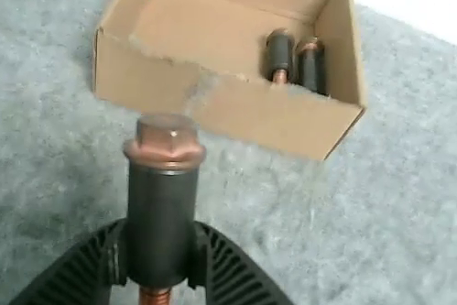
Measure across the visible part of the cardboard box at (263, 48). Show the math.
Physical size: about 14.8 cm
Endpoints: (110, 4), (361, 76)
Size in the image = sqrt((361 - 110)^2 + (76 - 4)^2) = 261 px
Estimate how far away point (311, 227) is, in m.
0.229
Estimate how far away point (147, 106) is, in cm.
25.0
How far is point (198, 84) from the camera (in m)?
0.227
